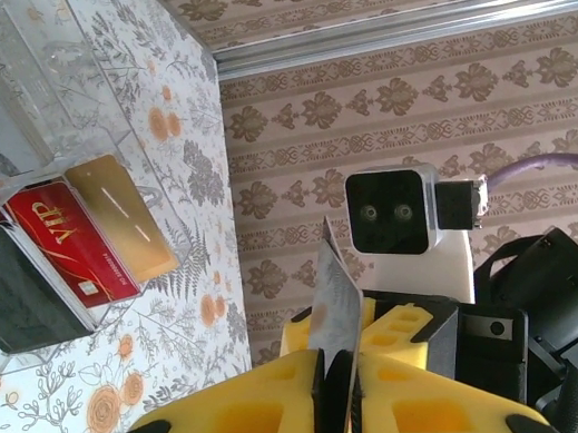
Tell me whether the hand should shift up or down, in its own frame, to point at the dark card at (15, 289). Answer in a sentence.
In the tool frame, pointing straight at the dark card at (15, 289) requires the gripper to move down.
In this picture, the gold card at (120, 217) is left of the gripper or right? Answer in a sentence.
To grasp the gold card at (120, 217), the jaws have to slide left.
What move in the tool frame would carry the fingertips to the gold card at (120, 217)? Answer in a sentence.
The fingertips will meet the gold card at (120, 217) after a gripper-frame move of 13.2 cm to the left, 4.8 cm down and 16.9 cm forward.
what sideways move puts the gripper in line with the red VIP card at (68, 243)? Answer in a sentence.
The left-right offset of the red VIP card at (68, 243) with respect to the end effector is 15.7 cm to the left.
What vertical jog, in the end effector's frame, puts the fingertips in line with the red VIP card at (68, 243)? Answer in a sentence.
In the gripper frame, the vertical correction needed to align with the red VIP card at (68, 243) is 5.6 cm down.
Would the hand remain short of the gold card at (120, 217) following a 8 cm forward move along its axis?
yes
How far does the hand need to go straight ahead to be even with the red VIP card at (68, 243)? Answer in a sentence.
The remaining forward travel before the fingers are even with the red VIP card at (68, 243) is 15.1 cm.
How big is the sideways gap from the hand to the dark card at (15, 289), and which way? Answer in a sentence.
In the left-right direction, the dark card at (15, 289) is displaced from the claw by 17.5 cm to the left.
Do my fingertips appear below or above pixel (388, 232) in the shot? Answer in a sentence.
In the shot, the fingertips are below pixel (388, 232).
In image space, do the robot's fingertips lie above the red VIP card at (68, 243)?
No.
